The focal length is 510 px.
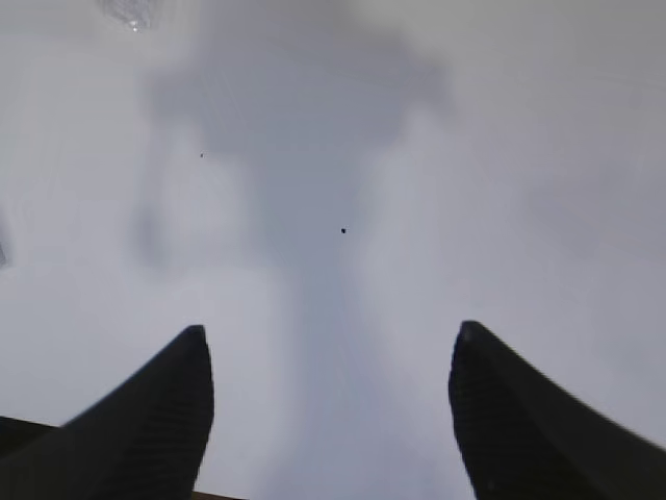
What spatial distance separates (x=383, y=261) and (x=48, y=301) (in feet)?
0.634

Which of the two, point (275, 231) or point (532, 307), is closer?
point (275, 231)

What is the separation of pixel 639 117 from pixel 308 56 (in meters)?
0.221

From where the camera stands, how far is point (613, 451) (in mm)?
69

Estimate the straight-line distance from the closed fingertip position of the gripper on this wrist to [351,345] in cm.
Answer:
20.8

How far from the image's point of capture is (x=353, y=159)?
0.307 metres

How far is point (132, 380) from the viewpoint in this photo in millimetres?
92

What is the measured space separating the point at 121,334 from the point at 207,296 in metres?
0.053

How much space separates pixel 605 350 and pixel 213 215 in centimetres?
28.1

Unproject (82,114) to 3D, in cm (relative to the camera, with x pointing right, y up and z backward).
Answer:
(-13.5, 6.2, -27.5)

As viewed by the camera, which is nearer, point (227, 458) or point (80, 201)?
point (80, 201)

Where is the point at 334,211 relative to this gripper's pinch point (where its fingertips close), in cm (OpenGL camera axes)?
(0.1, 3.7, -18.8)

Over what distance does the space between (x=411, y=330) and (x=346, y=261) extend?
6.4 cm

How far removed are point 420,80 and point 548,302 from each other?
0.171 metres

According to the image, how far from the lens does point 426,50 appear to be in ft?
1.003

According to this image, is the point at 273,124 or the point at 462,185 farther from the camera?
the point at 462,185

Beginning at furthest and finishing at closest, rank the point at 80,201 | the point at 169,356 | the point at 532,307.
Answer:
1. the point at 532,307
2. the point at 80,201
3. the point at 169,356

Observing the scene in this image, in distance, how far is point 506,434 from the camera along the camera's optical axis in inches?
3.48

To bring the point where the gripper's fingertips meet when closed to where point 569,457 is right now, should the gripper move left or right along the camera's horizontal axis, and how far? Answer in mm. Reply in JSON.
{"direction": "right", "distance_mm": 32}

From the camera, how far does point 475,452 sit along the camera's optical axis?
10.4 cm

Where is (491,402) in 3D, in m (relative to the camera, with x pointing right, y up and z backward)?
(0.029, -0.032, -0.094)

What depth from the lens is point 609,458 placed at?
6.7cm

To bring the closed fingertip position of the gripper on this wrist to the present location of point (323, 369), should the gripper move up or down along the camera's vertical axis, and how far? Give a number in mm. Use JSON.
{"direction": "down", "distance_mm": 62}

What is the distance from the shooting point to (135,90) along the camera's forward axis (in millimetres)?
279

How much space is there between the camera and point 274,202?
30.1 cm

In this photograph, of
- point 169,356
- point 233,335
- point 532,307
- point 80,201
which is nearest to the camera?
point 169,356

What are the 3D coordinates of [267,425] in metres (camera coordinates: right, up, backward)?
(-0.042, -0.122, -0.320)
